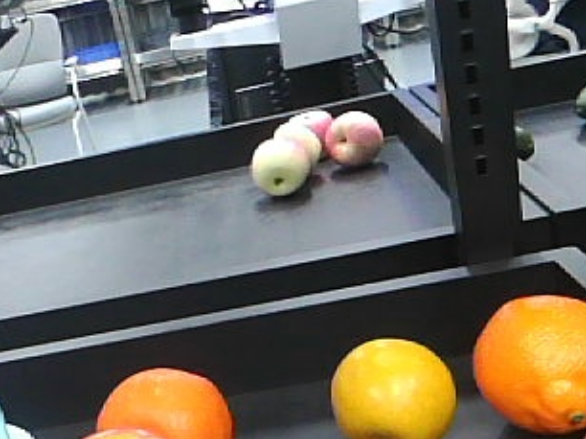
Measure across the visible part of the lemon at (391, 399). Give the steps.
Actual size ≈ 8.1 cm
Opposite edges: (332, 399), (456, 399)
Size in the image = 456 − 332 = 124 px
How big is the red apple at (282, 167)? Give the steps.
Actual size ≈ 8.0 cm
Opposite edges: (254, 153), (305, 179)
Size in the image = √((305 − 254)² + (179 − 153)²) = 57 px
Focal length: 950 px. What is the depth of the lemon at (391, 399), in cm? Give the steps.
Distance from the camera = focal length × actual size / size in the image = 950 × 8.1 / 124 = 62.1 cm
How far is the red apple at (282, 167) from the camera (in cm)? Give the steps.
Distance from the camera = focal length × actual size / size in the image = 950 × 8.0 / 57 = 133.3 cm
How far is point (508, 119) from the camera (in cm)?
77.2
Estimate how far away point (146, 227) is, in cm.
135.5
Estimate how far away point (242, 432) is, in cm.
75.0
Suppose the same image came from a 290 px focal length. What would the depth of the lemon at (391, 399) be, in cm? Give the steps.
Distance from the camera = focal length × actual size / size in the image = 290 × 8.1 / 124 = 18.9 cm
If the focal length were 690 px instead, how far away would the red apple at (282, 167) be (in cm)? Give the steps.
Distance from the camera = focal length × actual size / size in the image = 690 × 8.0 / 57 = 96.8 cm
